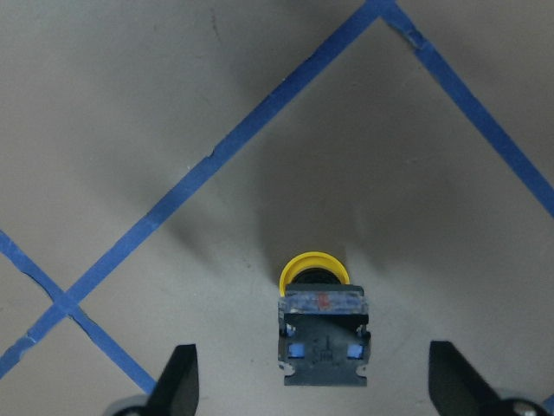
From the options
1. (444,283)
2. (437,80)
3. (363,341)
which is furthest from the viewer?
(444,283)

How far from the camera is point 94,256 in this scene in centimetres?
23.5

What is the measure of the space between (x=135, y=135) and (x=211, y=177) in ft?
0.154

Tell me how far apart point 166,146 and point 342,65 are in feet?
0.340

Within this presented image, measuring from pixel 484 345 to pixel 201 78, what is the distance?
220mm

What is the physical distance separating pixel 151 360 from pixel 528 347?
224 millimetres

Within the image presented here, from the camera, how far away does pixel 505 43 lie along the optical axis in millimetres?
206

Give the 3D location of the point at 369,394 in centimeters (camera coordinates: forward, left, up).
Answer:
(24.6, -5.2, -11.4)

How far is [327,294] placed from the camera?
0.553ft

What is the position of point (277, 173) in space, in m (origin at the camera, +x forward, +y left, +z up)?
(0.222, 0.004, 0.018)

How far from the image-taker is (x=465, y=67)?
0.209 metres

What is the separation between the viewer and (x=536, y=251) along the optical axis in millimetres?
225

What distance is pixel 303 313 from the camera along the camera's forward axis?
0.503 feet

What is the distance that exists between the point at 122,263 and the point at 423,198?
0.573 ft

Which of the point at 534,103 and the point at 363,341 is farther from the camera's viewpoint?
the point at 534,103

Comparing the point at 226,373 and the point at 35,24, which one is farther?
the point at 226,373

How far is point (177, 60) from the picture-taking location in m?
0.213

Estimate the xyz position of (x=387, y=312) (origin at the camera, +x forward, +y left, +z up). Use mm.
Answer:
(235, -60, -61)

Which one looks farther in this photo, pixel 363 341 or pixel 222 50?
pixel 222 50

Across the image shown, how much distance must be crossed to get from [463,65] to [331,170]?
8.6cm

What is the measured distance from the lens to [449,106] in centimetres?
21.2

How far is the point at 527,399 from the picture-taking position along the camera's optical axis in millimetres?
242

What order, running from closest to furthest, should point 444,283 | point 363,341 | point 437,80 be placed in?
point 363,341
point 437,80
point 444,283
